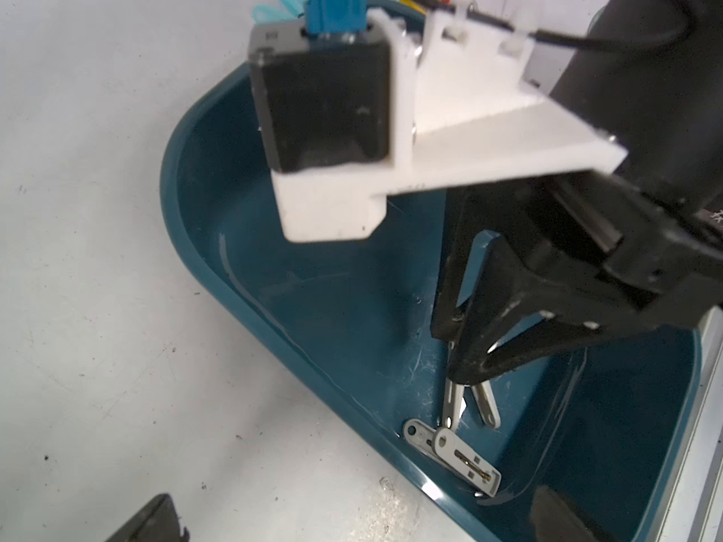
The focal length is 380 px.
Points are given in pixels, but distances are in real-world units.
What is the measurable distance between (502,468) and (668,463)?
72mm

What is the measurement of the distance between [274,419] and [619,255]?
0.152 m

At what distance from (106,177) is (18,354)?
84 mm

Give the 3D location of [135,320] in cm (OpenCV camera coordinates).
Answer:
(-10.6, 2.2, 17.1)

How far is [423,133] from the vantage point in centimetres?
10.2

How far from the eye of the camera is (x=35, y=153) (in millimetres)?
175

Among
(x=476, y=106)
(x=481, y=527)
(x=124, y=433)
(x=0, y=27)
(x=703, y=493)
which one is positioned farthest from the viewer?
(x=703, y=493)

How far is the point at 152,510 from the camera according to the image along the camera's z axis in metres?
0.084

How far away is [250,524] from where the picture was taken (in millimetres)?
166

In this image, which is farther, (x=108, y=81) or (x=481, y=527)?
(x=108, y=81)

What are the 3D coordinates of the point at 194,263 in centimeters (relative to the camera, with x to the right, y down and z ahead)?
(-5.6, -0.2, 12.5)

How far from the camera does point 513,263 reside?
12.8 cm

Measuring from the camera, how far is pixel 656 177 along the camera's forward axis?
11.3 centimetres

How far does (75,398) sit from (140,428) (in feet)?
0.097

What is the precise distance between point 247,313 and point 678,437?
0.191 metres

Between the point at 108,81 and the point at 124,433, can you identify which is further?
the point at 108,81

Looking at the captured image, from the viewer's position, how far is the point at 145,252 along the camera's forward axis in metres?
0.181

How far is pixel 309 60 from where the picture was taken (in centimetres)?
8.1

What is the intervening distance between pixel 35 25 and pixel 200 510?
0.239 metres

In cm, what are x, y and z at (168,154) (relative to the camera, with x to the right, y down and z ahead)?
(-6.9, -3.9, 13.4)

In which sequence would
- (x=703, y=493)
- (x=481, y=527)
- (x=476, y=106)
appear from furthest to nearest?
(x=703, y=493), (x=481, y=527), (x=476, y=106)

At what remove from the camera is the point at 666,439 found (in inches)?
6.76
